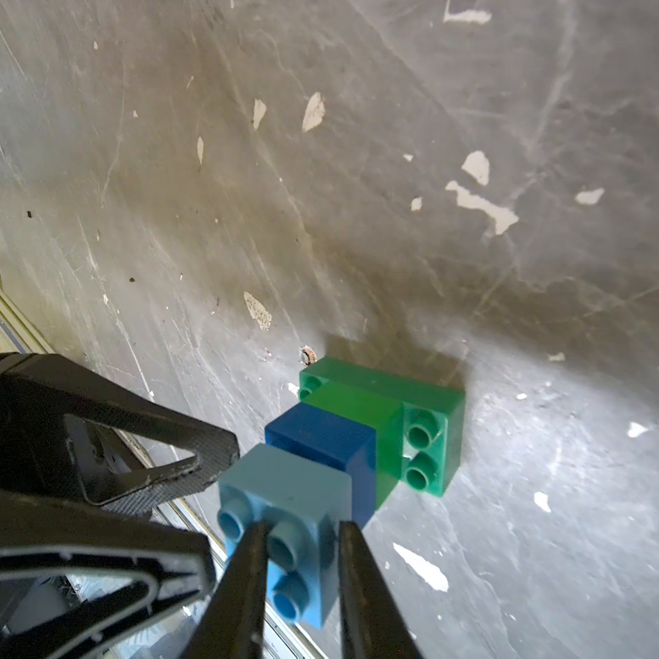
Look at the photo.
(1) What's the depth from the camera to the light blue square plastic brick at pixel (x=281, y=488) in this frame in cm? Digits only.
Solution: 9
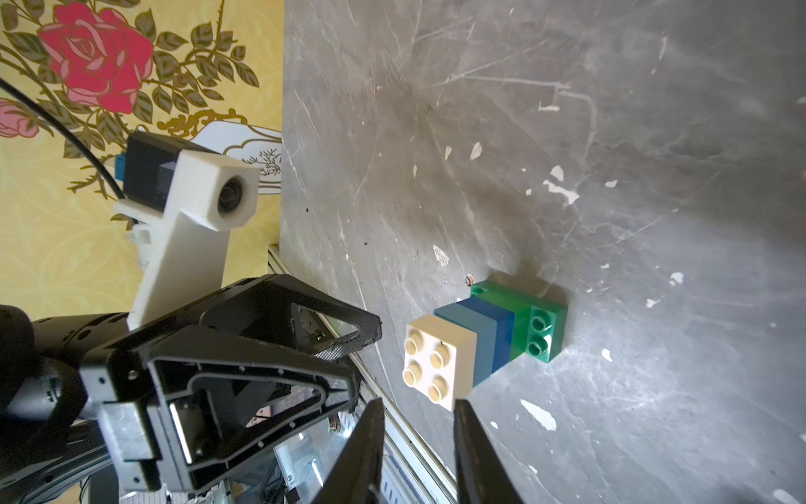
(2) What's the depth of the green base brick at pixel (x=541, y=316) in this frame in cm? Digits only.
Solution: 18
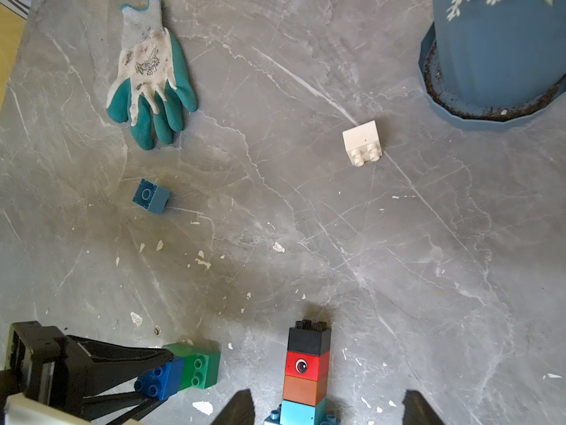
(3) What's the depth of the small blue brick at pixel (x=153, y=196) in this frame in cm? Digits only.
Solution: 34
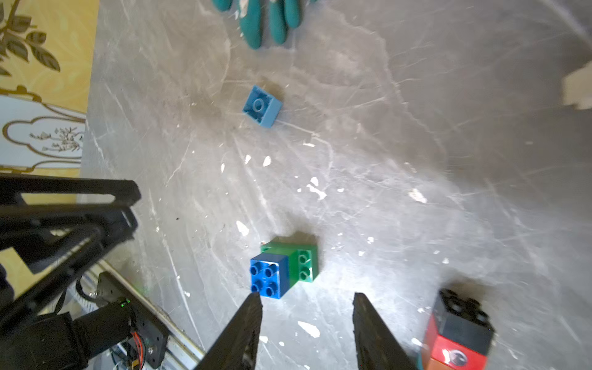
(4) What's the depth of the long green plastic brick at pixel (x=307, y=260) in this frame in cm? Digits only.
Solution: 21
